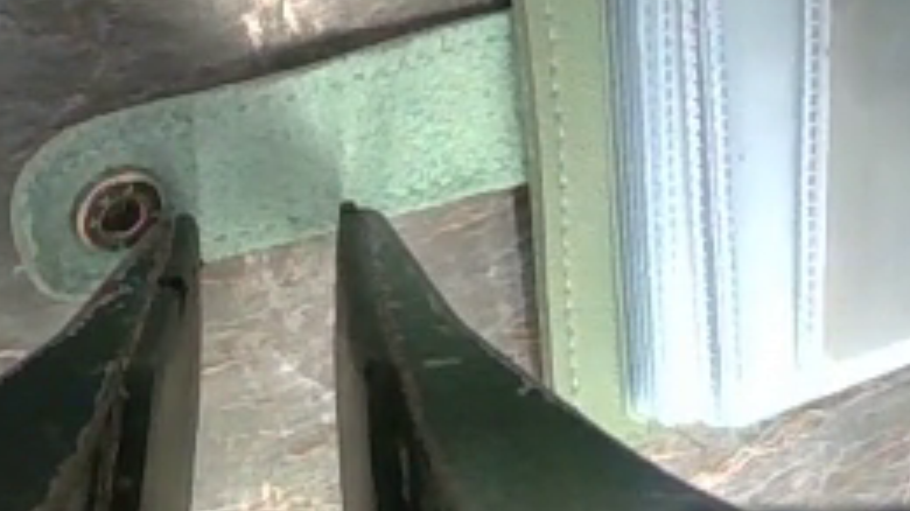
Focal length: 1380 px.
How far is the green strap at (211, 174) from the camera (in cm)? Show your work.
Real size: about 5.7 cm
Endpoints: (16, 225), (517, 95)
Size in the image = sqrt((517 - 16)^2 + (225 - 95)^2) = 518 px
Depth = focal length * real size / size in the image = 1380 * 5.7 / 518 = 15.2 cm
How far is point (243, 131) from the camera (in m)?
0.15
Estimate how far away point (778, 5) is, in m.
0.15
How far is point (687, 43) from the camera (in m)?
0.15
